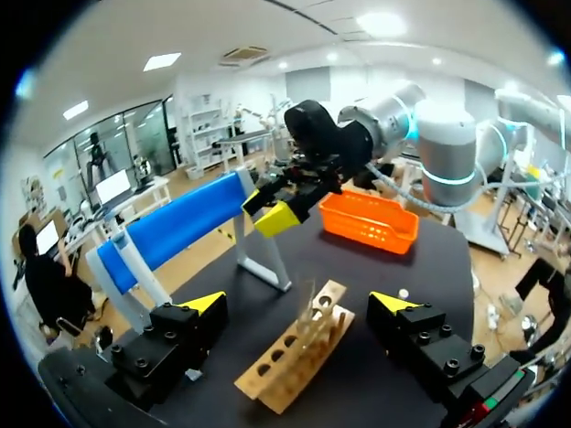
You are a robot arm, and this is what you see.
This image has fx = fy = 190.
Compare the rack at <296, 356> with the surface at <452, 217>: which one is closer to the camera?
the rack at <296, 356>
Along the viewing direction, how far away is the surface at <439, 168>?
22.6 centimeters
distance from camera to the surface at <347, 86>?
433.6 centimeters
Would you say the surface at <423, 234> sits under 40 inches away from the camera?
yes
